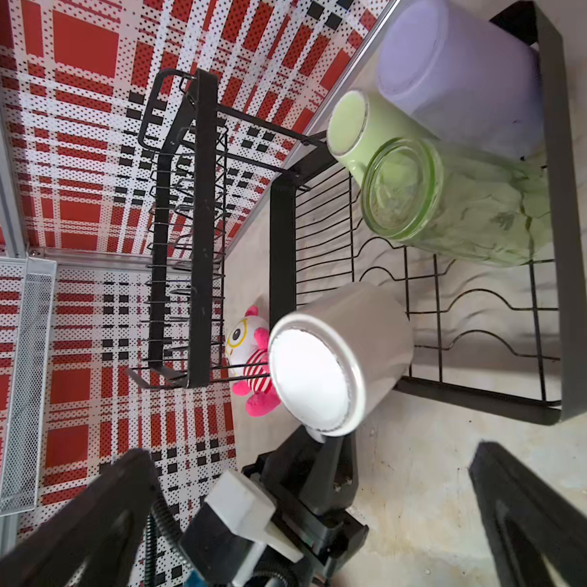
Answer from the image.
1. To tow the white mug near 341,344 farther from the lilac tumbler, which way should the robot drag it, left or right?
left
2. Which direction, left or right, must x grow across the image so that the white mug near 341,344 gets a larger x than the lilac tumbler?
left
